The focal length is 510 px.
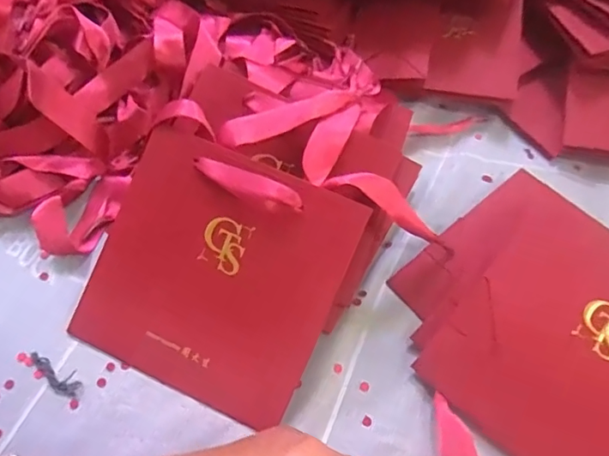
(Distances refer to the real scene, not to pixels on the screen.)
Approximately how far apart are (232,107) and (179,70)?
6.8cm

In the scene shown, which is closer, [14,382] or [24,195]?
[14,382]

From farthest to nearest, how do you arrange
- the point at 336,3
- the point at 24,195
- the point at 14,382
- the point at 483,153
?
the point at 336,3
the point at 483,153
the point at 24,195
the point at 14,382

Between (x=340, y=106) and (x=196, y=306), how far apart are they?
5.89 inches

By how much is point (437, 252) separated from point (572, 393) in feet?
0.36

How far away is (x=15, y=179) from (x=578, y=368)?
0.37 metres

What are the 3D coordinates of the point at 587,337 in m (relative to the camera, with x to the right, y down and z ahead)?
(0.160, 0.062, 0.292)

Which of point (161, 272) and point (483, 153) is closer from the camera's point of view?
point (161, 272)

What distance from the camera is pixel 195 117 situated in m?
0.31

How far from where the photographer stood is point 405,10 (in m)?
0.44

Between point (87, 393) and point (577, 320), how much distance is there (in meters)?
0.28

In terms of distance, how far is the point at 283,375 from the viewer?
0.28m

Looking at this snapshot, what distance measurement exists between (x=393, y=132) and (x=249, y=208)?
0.379 feet

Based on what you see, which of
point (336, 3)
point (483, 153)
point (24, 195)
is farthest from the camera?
point (336, 3)

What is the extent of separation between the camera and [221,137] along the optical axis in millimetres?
305

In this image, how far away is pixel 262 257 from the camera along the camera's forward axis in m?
0.29

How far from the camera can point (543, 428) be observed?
0.28m

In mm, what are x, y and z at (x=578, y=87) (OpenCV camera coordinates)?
(220, -113, 412)

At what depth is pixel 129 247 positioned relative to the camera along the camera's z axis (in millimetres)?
304

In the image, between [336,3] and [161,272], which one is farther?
[336,3]

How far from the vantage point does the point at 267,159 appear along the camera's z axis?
32.1 cm

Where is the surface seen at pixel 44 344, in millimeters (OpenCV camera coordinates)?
(-154, 69, 304)

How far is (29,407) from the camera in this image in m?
0.29
